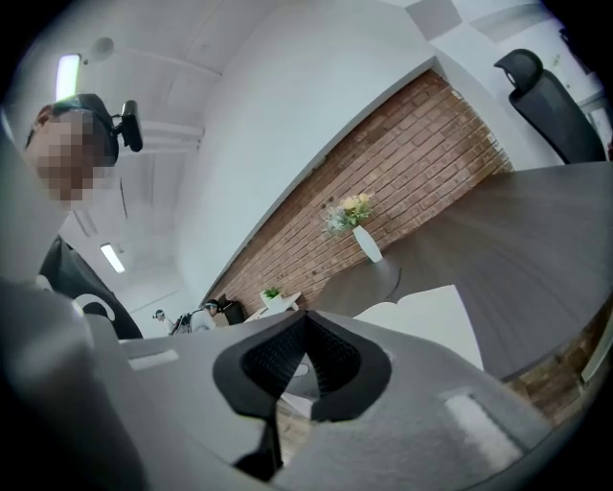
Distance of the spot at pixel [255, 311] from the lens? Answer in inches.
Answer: Depth: 69 in.
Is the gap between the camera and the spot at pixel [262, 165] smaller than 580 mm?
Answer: no
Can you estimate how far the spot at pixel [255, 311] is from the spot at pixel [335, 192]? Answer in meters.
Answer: 1.74 m or so.
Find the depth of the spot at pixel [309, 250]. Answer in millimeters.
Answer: Its depth is about 1064 mm.
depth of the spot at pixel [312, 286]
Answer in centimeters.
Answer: Approximately 114 cm.
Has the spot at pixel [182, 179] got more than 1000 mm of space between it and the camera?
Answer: yes
